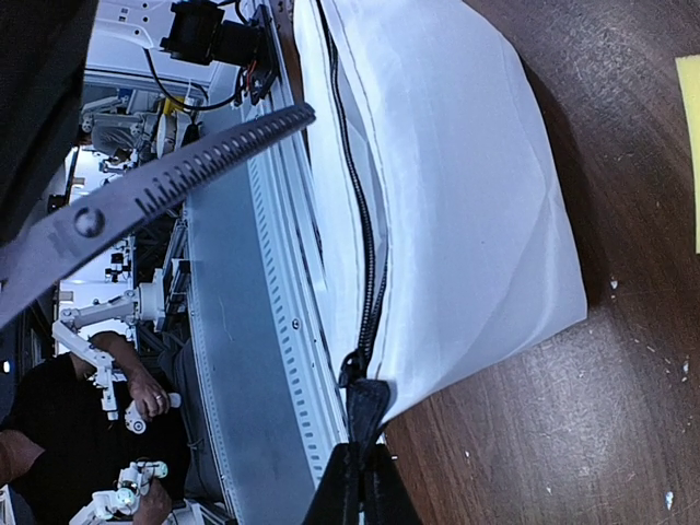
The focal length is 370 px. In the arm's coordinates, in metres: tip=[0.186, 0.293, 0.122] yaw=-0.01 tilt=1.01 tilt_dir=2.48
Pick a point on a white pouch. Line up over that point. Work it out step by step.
White pouch: pixel (451, 144)
Where the gripper would land: (541, 385)
Offset right in the image ≈ 0.020 m, ignoring height (the point only appears left of the landing spot because of the viewpoint)
Offset up in the image ≈ 0.087 m
Image right, in the arm's axes = (cos(yaw), sin(yaw)) = (cos(-0.01), sin(-0.01)) = (1.000, -0.010)
Image up, in the arm's axes = (-sin(yaw), cos(yaw)) = (0.010, 1.000)
Move = offset right * image right + offset up * image up = 0.020 * (1.000, -0.010) + 0.087 * (0.010, 1.000) = (0.021, 0.087) m
Target = tip + move = (0.186, 0.293) + (0.021, 0.087) = (0.207, 0.380) m
Length of the move = sqrt(0.021^2 + 0.087^2) = 0.089 m
Lined up before moving (within 0.02 m)? 0.089 >= 0.02, so no
